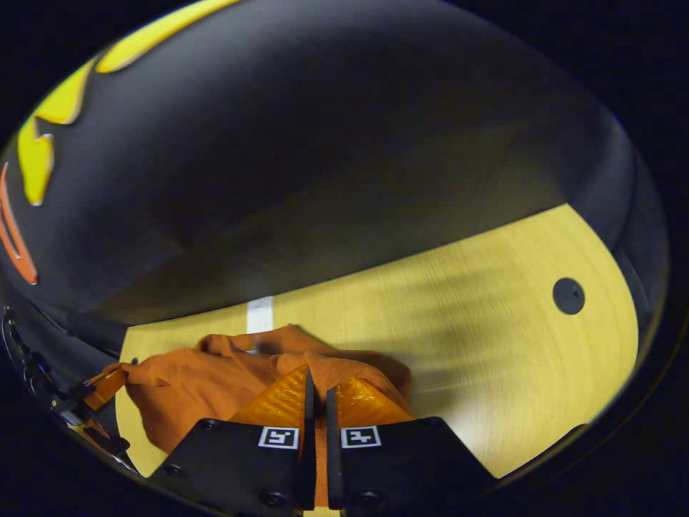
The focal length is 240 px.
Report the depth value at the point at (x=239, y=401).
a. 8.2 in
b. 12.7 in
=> a
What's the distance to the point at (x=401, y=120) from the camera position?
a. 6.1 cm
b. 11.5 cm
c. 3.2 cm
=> b
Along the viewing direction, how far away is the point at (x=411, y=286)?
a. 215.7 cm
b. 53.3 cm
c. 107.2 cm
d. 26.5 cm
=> d
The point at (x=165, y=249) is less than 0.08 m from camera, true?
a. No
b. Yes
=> a
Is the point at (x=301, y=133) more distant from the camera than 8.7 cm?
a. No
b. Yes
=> b
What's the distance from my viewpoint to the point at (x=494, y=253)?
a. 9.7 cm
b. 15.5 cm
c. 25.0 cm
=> c
